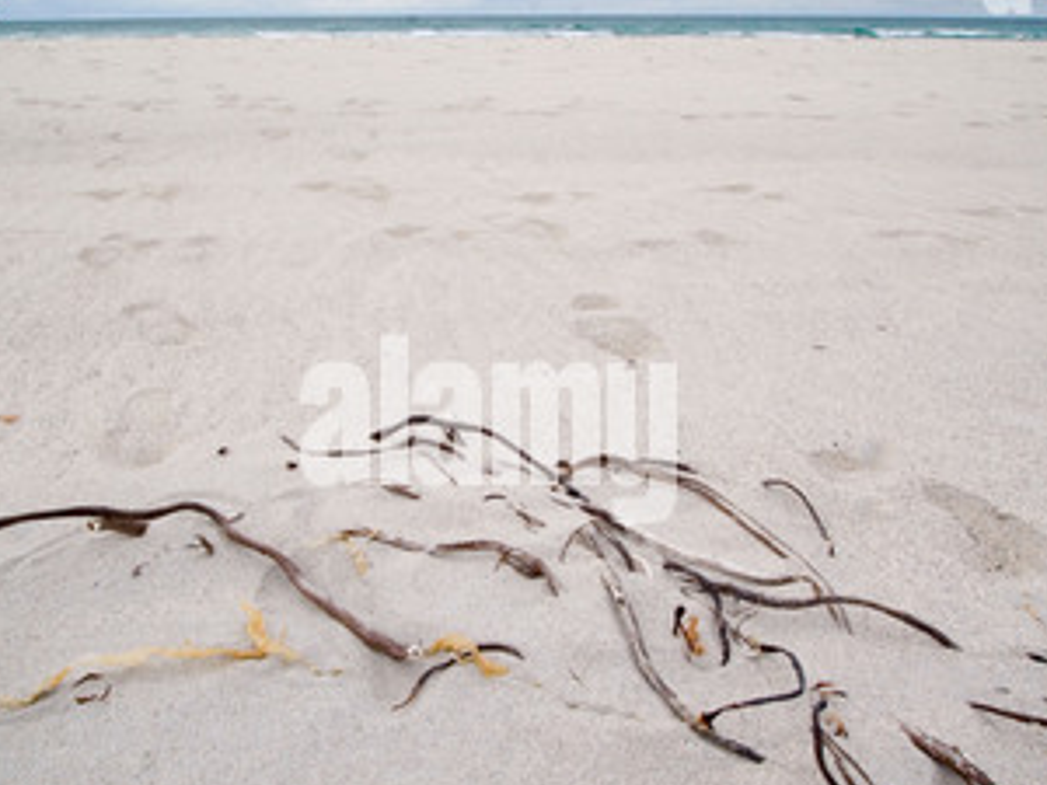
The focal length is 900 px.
How far off is the footprint in sand at (x=992, y=532) from whoever took this picture, in cm? Just the number.
Answer:
130.1
Tell me how far into the scene the yellow seaweed piece at (x=68, y=671) sits, measured from the camera. Give it in cm. Just the number.
Answer:
107.1
I want to know how far the spot at pixel (x=860, y=608) is from the camera. Give it in cm. Just the number.
Answer:
116.9
If I'm looking through this camera, how far away is the spot at pixel (x=458, y=664), in cm? Just the number.
Answer:
109.1
Check whether the distance from the camera to the spot at pixel (x=958, y=647) exceeds 70cm. Yes or no?
Answer:
yes
If I drew a straight line from the footprint in sand at (x=992, y=532) to the yellow seaweed piece at (x=68, y=671), how long would it be, in cm? Just the number.
Answer:
125.9
Let me know the depth of the spot at pixel (x=455, y=762). Give it in cm. Just the number.
Answer:
98.5
